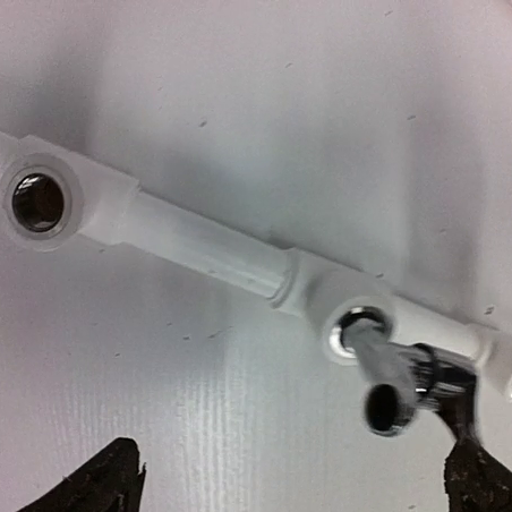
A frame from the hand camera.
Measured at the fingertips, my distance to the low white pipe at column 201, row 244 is 11.4 cm.
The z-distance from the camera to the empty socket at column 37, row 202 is 12.1 cm.
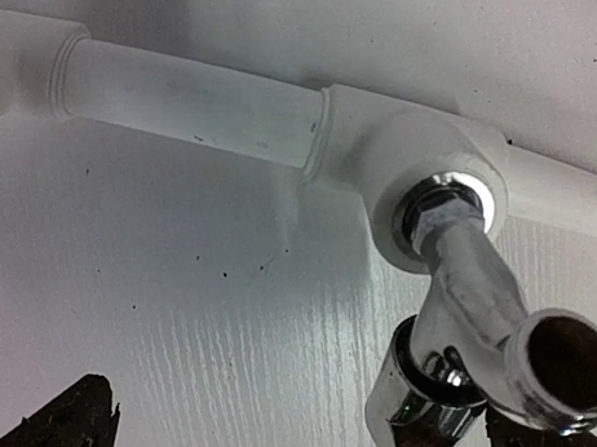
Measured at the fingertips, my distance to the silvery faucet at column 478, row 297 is 4.7 cm.
